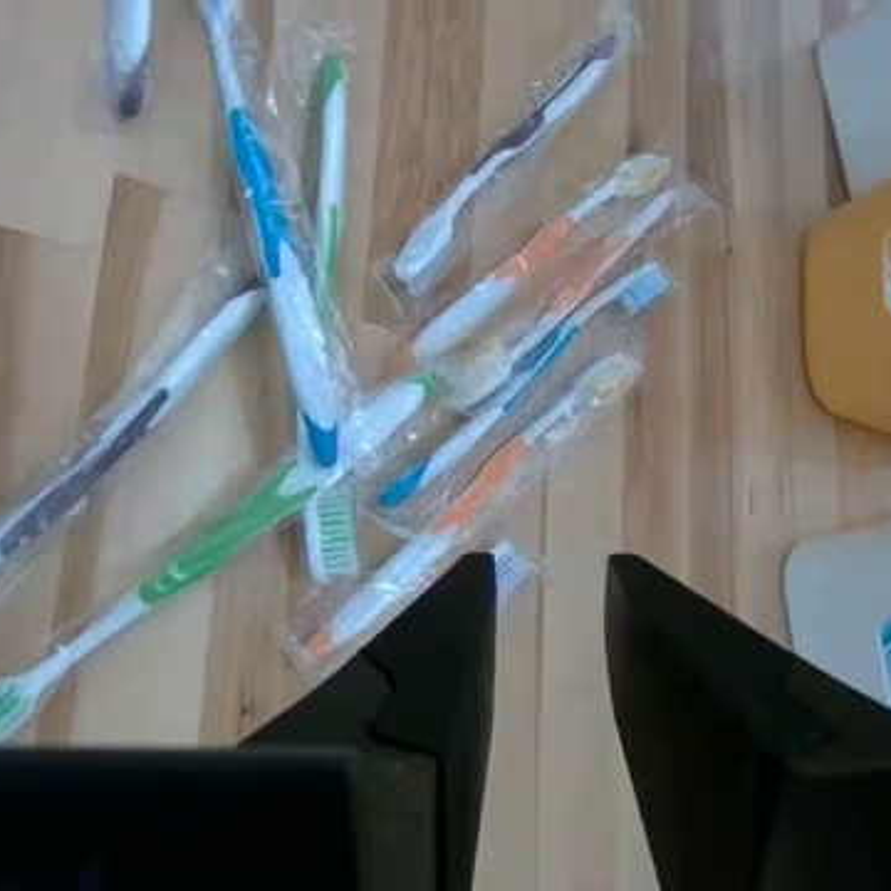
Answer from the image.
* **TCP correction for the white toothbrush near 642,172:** right by 0.066 m; up by 0.045 m
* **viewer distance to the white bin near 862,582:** 0.382 m
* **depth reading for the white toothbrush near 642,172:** 0.370 m
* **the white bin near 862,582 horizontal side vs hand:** right
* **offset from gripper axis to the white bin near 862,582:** right by 0.174 m; down by 0.139 m
